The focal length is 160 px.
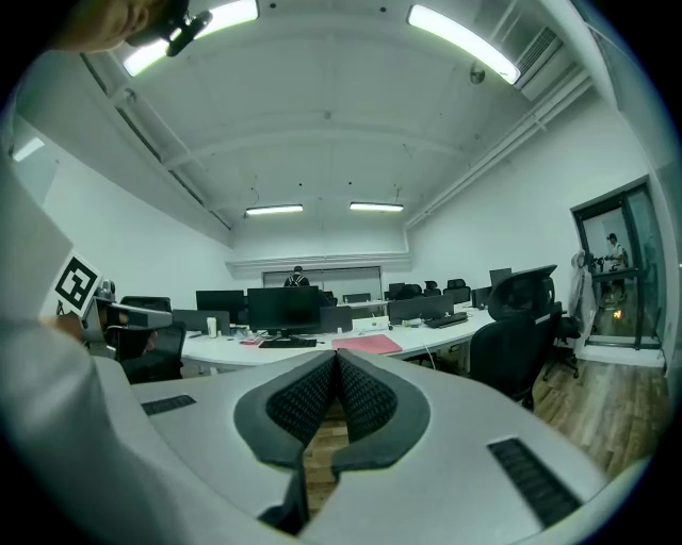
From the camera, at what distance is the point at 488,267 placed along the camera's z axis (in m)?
2.193

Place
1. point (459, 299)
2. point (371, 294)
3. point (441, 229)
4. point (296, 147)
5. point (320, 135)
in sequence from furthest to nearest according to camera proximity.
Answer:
point (371, 294)
point (441, 229)
point (459, 299)
point (296, 147)
point (320, 135)

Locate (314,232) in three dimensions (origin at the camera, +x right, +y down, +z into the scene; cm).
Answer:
(-72.9, -103.5, 436.4)

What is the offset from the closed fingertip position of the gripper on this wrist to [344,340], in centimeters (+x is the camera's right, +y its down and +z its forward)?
(3.5, 50.2, 109.6)

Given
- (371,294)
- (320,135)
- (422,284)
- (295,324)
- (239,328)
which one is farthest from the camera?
(371,294)

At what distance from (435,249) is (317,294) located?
3403mm

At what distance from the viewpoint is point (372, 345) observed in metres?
1.038

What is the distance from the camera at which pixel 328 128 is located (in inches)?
71.09

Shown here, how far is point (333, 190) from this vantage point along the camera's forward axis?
11.095ft

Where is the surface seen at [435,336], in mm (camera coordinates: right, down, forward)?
(682, 488, 1018)

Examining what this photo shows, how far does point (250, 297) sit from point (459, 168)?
3.966 metres

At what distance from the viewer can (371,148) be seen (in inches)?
89.26

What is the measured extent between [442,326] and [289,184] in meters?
3.519

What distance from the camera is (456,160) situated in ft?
7.574

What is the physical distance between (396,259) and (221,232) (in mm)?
4940

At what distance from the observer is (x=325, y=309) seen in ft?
4.657

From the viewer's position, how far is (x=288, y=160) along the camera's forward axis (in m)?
2.398

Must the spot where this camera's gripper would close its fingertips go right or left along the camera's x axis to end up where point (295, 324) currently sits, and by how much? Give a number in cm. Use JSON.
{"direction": "left", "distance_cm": 36.6}

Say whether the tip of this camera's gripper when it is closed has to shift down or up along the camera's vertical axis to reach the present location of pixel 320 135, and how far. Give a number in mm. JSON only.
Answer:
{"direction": "up", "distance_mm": 1953}

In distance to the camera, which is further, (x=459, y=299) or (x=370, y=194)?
(x=370, y=194)

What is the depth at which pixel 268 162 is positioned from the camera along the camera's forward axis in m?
2.362

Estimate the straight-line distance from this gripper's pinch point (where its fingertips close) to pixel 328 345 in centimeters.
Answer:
112.4

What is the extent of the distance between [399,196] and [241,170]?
3481 millimetres

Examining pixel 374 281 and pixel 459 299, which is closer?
pixel 459 299

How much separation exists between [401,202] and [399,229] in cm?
99.7

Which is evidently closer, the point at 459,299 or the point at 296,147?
the point at 296,147

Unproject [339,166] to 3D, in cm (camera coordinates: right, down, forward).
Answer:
(-3.2, -192.2, 268.8)
